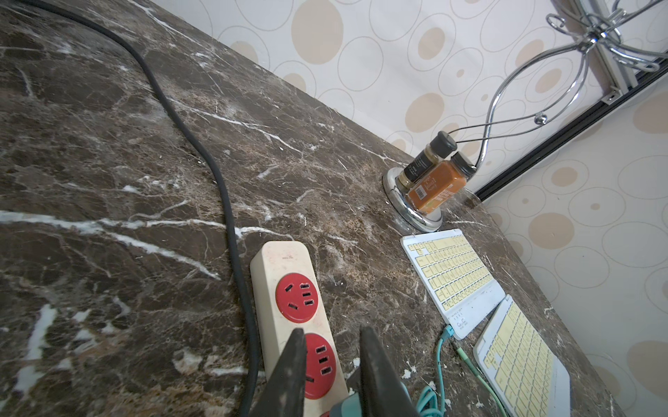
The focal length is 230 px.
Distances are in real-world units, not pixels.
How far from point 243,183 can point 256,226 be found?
0.054 meters

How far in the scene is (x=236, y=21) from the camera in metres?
0.438

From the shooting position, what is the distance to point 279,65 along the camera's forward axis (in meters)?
0.499

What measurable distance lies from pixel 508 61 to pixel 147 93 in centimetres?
73.1

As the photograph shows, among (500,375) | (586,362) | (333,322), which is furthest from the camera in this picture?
(586,362)

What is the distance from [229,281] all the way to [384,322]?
0.171m

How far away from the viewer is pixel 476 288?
1.361 ft

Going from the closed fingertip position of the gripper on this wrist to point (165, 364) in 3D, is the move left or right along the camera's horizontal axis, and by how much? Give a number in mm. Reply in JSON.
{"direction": "left", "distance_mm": 102}

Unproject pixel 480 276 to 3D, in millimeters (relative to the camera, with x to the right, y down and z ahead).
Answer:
(289, 124, 452)

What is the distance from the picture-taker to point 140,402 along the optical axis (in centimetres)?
12.9

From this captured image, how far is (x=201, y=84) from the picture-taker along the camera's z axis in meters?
0.323

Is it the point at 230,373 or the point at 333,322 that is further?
the point at 333,322

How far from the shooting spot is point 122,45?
0.270 meters

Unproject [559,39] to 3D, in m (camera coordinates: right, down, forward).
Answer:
(0.530, -0.365, 0.540)

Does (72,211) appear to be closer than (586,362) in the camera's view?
Yes

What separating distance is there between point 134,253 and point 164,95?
0.612 feet

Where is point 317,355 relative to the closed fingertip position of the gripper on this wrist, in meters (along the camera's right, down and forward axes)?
(-0.010, 0.048, 0.071)

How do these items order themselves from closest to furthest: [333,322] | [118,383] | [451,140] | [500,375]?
[118,383] < [333,322] < [500,375] < [451,140]

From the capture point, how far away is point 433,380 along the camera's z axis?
0.827 ft

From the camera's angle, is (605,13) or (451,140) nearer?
(451,140)

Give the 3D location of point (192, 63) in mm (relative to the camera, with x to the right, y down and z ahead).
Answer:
(-201, -196, 338)

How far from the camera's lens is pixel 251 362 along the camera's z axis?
16.6 cm

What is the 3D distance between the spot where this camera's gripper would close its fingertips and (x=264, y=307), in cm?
9.8

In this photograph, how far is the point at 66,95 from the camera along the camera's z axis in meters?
0.207

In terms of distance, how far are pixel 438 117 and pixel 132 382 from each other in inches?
29.06

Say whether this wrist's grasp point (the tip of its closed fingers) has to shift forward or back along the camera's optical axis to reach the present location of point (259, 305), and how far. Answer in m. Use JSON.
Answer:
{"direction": "forward", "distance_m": 0.089}

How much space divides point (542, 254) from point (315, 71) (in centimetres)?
81.2
